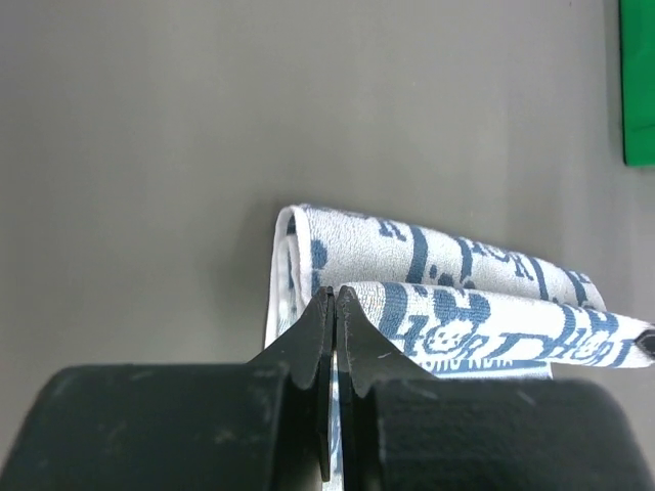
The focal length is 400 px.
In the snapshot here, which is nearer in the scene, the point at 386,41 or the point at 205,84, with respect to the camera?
the point at 205,84

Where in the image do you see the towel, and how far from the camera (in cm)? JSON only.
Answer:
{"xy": [461, 276], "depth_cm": 22.7}

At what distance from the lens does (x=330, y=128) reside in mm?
224

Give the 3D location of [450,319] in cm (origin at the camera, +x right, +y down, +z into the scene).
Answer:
(5.2, 3.2, 17.5)

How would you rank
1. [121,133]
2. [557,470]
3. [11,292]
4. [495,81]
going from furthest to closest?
1. [495,81]
2. [121,133]
3. [11,292]
4. [557,470]

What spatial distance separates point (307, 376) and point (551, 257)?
12.94 inches

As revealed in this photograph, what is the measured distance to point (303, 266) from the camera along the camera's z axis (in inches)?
6.84

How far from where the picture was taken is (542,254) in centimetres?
33.1

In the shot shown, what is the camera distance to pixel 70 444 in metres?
0.031

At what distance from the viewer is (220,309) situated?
0.624ft

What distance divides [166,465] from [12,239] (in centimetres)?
16.3

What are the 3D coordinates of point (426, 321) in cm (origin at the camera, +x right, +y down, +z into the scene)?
(3.9, 3.2, 16.8)

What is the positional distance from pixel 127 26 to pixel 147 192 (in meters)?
0.072

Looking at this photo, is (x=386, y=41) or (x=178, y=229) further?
(x=386, y=41)

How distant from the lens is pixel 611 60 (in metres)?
0.398

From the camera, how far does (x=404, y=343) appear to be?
0.169 meters

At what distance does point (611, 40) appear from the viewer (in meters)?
0.398

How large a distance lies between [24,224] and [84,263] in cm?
2.5
